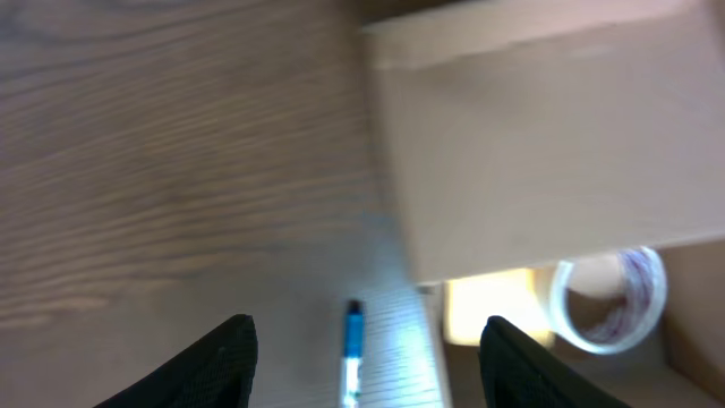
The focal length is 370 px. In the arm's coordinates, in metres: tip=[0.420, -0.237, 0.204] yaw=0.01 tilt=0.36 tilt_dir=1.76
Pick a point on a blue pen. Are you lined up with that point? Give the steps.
Blue pen: pixel (354, 339)
Going straight down, the gripper lands at: (380, 221)
Offset right in the picture ~ -0.021 m
Offset up in the picture ~ -0.098 m
Picture right, in the arm's axes = (cos(yaw), sin(yaw)) = (cos(0.01), sin(0.01)) = (1.000, 0.010)
Picture up, in the arm's axes = (-sin(yaw), cos(yaw)) = (-0.010, 1.000)
Move = offset right * picture right + offset up * picture up = -0.021 * (1.000, 0.010) + (-0.098) * (-0.010, 1.000) = (-0.020, -0.098) m
New position = tip + move = (0.420, -0.237) + (-0.020, -0.098) = (0.400, -0.335) m
Length of the move = sqrt((-0.020)**2 + (-0.098)**2) = 0.100 m
Lined up (within 0.02 m)? 0.100 >= 0.02, so no
